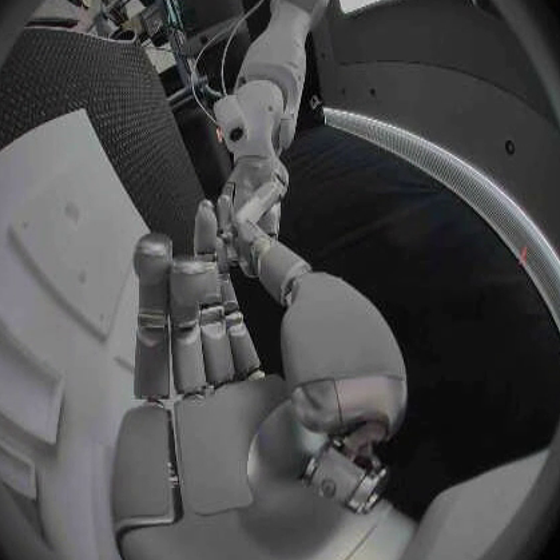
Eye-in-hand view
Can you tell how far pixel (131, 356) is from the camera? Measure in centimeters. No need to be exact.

14 centimeters

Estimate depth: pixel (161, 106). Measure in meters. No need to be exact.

0.34 meters

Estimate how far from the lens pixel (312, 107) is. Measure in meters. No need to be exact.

2.19 meters

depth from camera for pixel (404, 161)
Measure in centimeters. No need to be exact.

123 centimeters

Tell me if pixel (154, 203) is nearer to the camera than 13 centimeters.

no

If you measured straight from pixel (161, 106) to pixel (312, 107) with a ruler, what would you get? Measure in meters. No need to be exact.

2.62 meters

